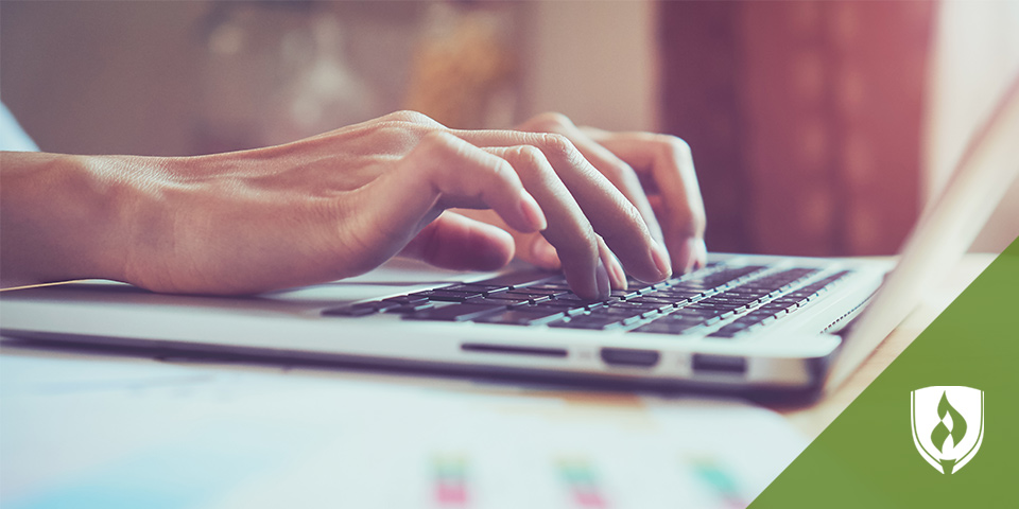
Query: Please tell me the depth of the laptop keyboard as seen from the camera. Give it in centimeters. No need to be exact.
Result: approx. 39 cm
